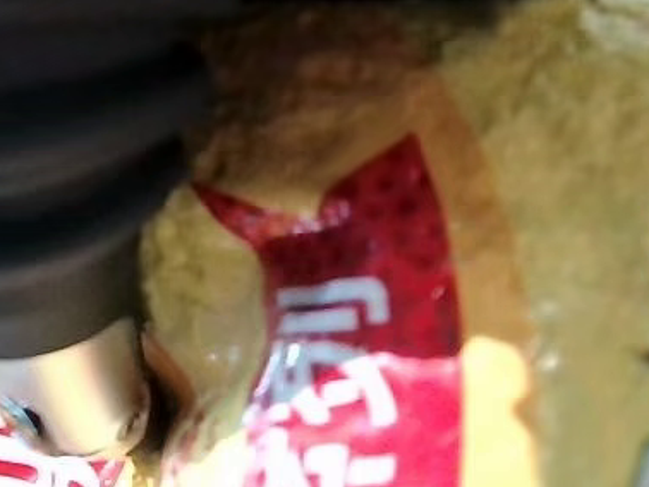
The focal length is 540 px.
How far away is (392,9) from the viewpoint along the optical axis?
0.086 m

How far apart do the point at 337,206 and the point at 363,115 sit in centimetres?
1.5

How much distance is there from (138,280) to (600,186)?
64mm

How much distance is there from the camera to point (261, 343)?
0.076m

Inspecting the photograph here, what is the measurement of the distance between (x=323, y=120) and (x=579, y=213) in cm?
3.8

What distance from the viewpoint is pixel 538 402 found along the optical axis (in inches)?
2.34

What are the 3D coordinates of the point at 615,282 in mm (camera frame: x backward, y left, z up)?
(-66, -34, -5)

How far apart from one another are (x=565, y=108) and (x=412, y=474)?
5.3cm

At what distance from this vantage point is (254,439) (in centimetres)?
6.8

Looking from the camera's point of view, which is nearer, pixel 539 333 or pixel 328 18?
pixel 539 333

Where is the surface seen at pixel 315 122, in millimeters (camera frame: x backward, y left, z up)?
(-85, 2, 18)

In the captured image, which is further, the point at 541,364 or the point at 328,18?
the point at 328,18

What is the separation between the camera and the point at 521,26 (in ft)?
0.262

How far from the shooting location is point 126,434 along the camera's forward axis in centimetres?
8.5

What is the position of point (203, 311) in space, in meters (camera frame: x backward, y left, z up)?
(-0.080, 0.018, -0.010)

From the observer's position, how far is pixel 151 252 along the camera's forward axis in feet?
0.267

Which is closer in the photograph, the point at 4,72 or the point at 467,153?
the point at 4,72

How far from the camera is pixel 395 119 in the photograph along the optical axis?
0.272 feet

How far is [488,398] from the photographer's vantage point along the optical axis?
6.1cm

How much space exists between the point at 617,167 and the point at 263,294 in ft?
0.162
